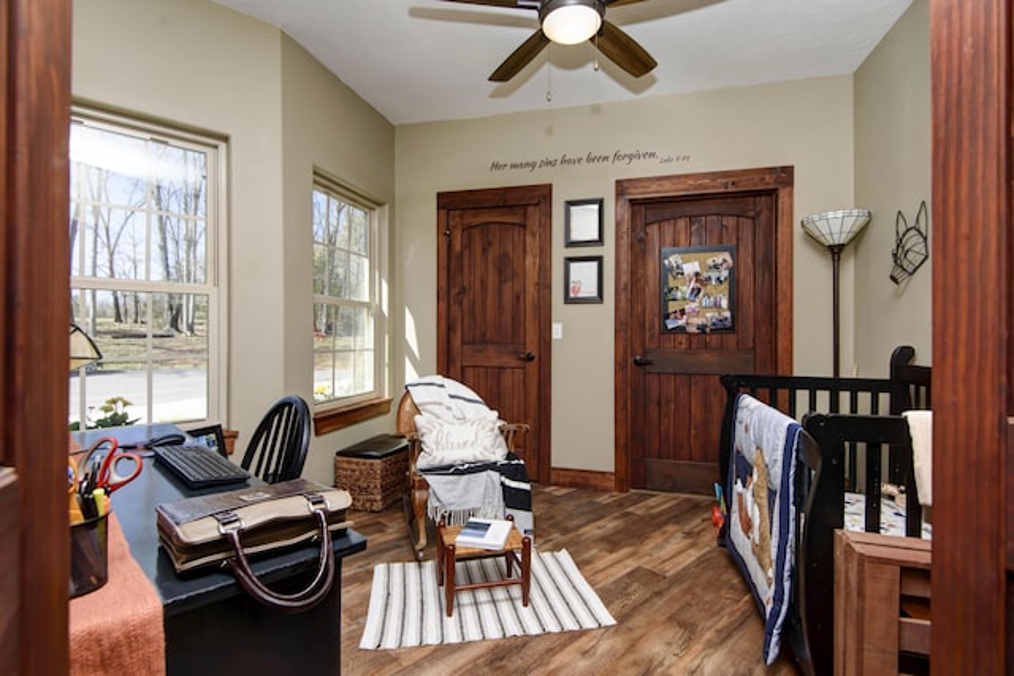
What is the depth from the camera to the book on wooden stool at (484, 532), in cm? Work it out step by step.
Edges: (458, 532), (508, 536)
Actual size across the view ≈ 20.1 cm
Size in the image = √((508 - 458)² + (536 - 532)²) = 50 px
Focal length ≈ 520 px
Distance from the camera = focal length · actual size / size in the image = 520 · 20.1 / 50 = 209.0 cm
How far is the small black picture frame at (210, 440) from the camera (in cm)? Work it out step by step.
Edges: (186, 431), (228, 456)
Actual size across the view ≈ 20.2 cm
Size in the image = √((228 - 186)² + (456 - 431)²) = 49 px
Distance from the camera = focal length · actual size / size in the image = 520 · 20.2 / 49 = 214.4 cm
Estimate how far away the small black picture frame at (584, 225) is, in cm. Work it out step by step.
Edges: (583, 199), (583, 246)
Actual size across the view ≈ 34.2 cm
Size in the image = 246 - 199 = 47 px
Distance from the camera = focal length · actual size / size in the image = 520 · 34.2 / 47 = 378.4 cm
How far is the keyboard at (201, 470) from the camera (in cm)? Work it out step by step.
Edges: (153, 450), (249, 477)
Actual size across the view ≈ 27.3 cm
Size in the image = √((249 - 153)² + (477 - 450)²) = 100 px
Distance from the camera = focal length · actual size / size in the image = 520 · 27.3 / 100 = 142.0 cm
